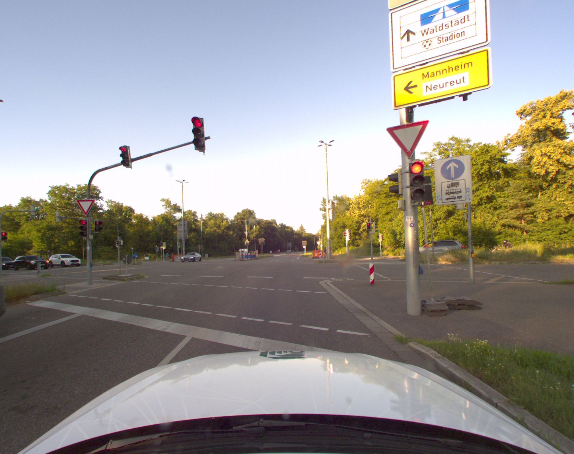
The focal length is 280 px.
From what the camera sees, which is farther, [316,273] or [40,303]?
[316,273]

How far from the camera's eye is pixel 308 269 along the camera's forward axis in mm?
16894

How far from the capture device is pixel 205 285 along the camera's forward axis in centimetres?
1118

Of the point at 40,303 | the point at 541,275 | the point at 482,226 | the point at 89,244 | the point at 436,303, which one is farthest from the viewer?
the point at 89,244

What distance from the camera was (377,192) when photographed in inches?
2146

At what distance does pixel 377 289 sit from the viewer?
9223 millimetres

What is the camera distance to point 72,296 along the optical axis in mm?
9323

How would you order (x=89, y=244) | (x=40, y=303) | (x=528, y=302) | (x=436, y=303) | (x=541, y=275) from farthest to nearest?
(x=89, y=244) > (x=541, y=275) > (x=40, y=303) > (x=528, y=302) > (x=436, y=303)

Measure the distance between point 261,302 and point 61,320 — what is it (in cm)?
459

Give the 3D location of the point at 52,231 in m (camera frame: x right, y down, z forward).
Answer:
(-53.28, 0.97, 60.97)

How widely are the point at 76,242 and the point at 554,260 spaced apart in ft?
260

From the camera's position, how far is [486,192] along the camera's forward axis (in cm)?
4189

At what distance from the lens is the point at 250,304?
7.36m

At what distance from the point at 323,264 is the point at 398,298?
13.4 metres

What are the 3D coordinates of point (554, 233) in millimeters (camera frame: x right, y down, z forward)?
(31031, 789, 33144)

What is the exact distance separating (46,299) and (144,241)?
62.8 m

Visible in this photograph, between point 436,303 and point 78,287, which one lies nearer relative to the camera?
point 436,303

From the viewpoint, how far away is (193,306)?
7.11m

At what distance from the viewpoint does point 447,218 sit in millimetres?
40159

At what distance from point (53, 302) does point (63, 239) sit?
6969 centimetres

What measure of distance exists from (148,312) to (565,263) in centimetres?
2011

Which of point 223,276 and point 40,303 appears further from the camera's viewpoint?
point 223,276

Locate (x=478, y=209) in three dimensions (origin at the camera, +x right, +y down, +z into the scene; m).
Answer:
(28.65, -2.53, 42.72)
